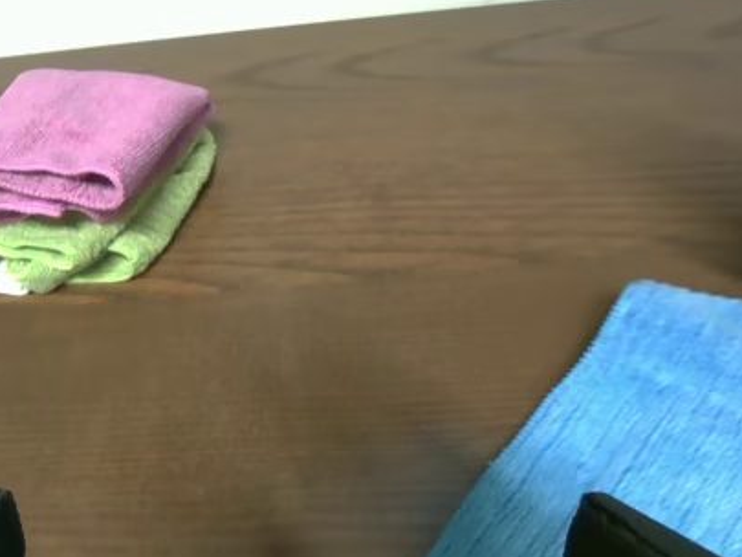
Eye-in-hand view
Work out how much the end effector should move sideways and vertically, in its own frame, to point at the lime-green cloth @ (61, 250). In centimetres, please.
left: 11.7 cm, then down: 3.4 cm

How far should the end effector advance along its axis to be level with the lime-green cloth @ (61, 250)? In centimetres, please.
21.9 cm

